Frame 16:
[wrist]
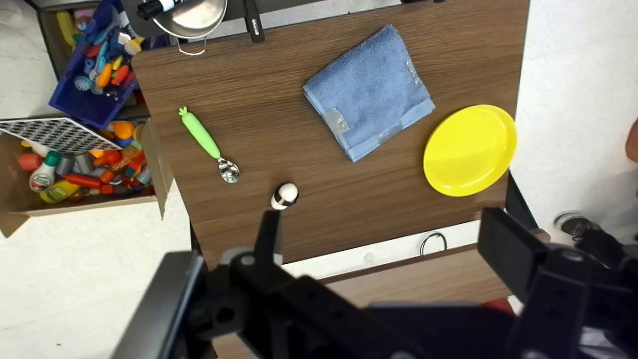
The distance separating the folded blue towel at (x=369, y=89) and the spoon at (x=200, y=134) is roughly 0.27m.
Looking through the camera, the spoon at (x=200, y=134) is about 0.57m away.
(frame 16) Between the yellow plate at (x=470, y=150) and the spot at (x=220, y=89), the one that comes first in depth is the spot at (x=220, y=89).
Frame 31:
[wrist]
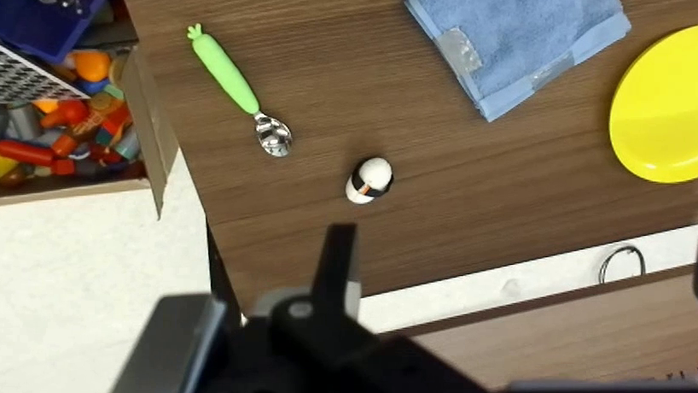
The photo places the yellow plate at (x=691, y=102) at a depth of 0.63m.
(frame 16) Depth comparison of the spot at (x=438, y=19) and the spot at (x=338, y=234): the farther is the spot at (x=338, y=234).
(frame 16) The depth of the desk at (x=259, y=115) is 0.60m.
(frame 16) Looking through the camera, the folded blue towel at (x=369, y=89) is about 0.57m away.
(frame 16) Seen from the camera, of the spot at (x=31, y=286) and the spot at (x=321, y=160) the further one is the spot at (x=31, y=286).
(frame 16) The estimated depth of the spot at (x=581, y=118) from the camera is 1.47m.
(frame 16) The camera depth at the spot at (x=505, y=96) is 0.65m.
